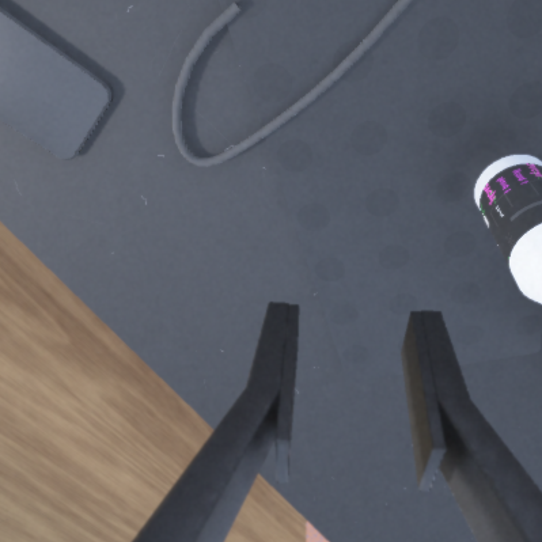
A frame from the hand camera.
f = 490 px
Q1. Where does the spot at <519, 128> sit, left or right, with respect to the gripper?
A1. Compared with the jaws, the spot at <519, 128> is off to the right.

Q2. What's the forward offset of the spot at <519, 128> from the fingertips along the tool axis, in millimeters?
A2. The gripper's remaining advance to be level with the spot at <519, 128> is 262 mm.

